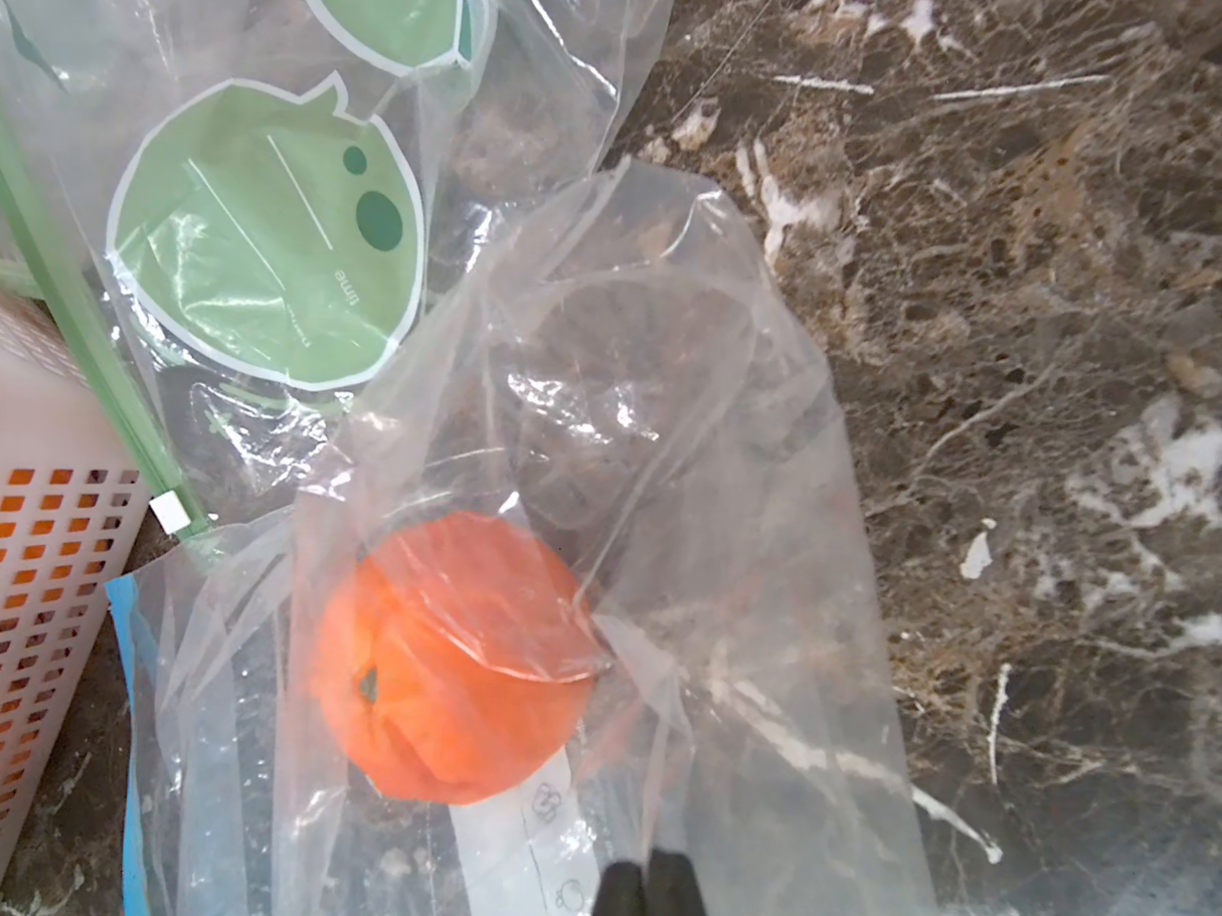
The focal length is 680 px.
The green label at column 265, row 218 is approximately 10.4 centimeters in width.
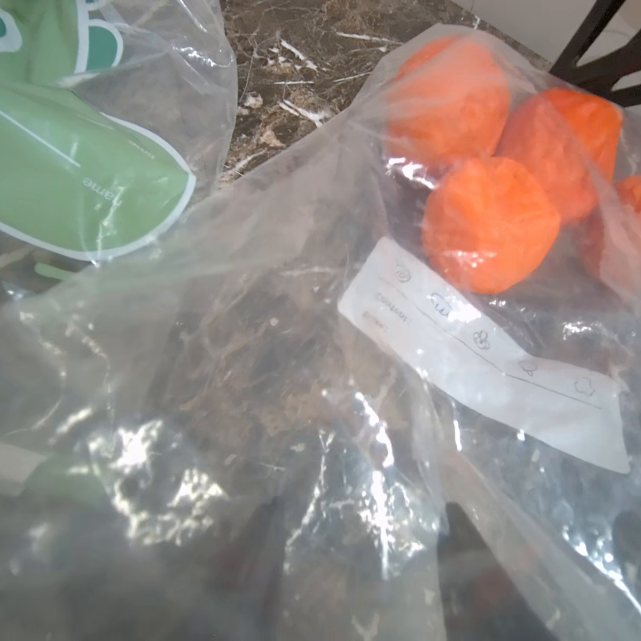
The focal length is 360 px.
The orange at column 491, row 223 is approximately 7.0 centimeters in width.
